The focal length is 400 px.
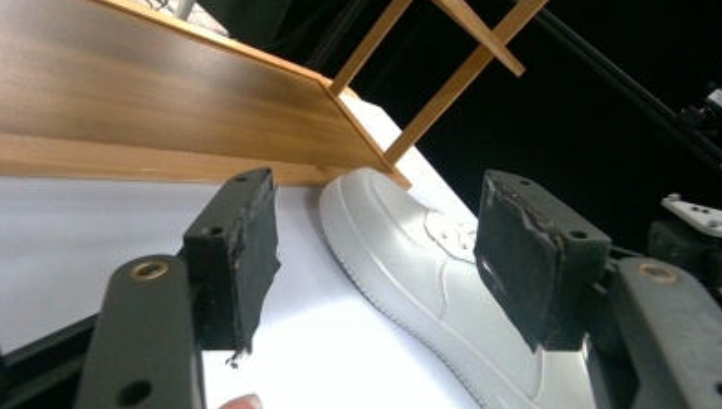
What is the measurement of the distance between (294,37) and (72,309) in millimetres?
1847

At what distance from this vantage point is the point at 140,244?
0.665ft

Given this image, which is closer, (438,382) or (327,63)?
(438,382)

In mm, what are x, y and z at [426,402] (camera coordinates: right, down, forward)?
(43, 131, 262)

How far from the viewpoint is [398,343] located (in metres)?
0.285

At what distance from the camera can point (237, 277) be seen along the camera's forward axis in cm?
7.9

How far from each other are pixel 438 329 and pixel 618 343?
0.717 ft

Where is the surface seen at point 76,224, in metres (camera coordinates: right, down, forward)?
(-0.137, 0.010, 0.188)

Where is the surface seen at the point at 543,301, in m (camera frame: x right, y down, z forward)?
(0.038, 0.020, 0.082)

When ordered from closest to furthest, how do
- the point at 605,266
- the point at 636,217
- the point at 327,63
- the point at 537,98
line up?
the point at 605,266, the point at 636,217, the point at 537,98, the point at 327,63

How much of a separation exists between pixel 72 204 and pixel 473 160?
4.030 feet

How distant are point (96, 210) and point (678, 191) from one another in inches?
49.25

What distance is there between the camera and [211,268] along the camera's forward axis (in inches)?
3.02

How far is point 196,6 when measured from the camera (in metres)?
1.997

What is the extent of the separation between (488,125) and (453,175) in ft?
0.630

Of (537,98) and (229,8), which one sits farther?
(229,8)

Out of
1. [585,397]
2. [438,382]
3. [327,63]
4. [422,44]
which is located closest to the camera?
[585,397]

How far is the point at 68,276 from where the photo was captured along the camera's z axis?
0.557 ft

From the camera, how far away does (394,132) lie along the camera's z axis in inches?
25.25

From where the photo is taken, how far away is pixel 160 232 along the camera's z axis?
0.216m

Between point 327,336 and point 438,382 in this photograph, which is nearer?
point 327,336

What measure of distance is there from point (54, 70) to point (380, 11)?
5.017 ft

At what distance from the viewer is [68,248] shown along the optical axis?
17.7 centimetres
